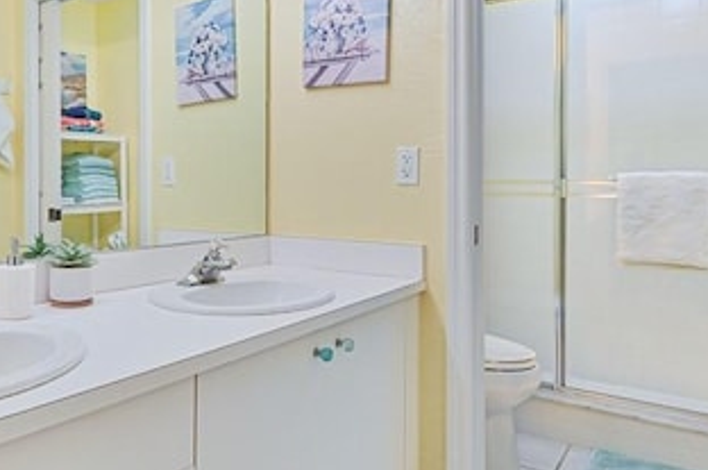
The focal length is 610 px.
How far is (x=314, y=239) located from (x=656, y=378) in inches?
68.3

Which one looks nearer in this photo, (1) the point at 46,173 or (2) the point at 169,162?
(1) the point at 46,173

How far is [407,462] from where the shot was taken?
1850 mm

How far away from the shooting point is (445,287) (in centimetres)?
184

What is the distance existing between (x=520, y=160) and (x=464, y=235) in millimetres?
1529

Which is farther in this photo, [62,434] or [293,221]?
[293,221]

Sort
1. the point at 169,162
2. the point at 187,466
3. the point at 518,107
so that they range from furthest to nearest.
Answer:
the point at 518,107
the point at 169,162
the point at 187,466

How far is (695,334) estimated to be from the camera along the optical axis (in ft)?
9.54

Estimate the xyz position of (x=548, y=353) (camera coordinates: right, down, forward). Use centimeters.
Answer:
(83, 53, 314)

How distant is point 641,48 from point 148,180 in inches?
90.3

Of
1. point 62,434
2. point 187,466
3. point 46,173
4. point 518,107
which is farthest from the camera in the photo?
point 518,107

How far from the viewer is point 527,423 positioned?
2.92 meters

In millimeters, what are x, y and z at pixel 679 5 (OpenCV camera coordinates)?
(1308, -974, 2890)

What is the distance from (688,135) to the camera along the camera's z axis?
114 inches

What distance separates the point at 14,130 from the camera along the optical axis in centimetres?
127

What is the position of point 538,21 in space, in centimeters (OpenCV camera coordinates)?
(84, -103, 315)

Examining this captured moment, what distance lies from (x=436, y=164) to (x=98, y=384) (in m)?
1.24

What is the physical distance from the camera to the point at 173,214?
5.84 ft

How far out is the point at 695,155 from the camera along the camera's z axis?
9.51ft

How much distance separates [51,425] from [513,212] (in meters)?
2.78

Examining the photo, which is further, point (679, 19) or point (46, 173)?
point (679, 19)

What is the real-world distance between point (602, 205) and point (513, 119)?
0.55m

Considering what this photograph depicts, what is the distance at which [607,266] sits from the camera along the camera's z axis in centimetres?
306
